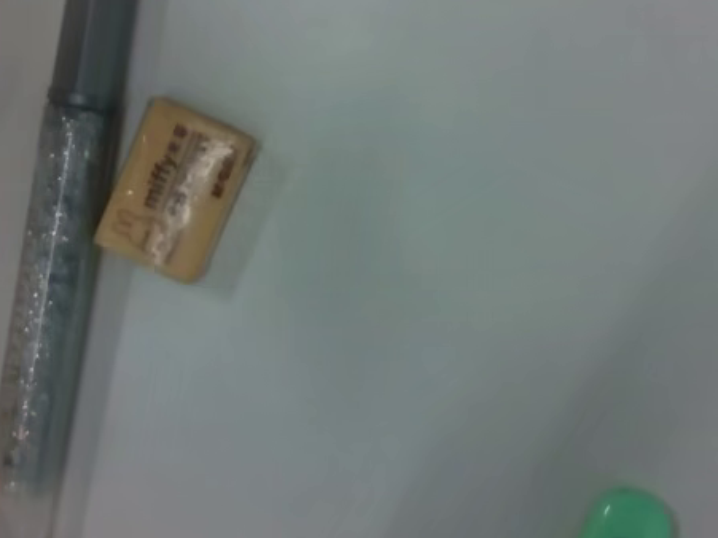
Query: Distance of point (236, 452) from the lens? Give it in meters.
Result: about 0.209 m
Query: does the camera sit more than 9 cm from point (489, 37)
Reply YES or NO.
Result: YES
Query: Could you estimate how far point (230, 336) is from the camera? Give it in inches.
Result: about 8.1 in
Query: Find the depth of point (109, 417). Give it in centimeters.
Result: about 21.0 cm
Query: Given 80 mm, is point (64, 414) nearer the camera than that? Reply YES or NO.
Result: NO
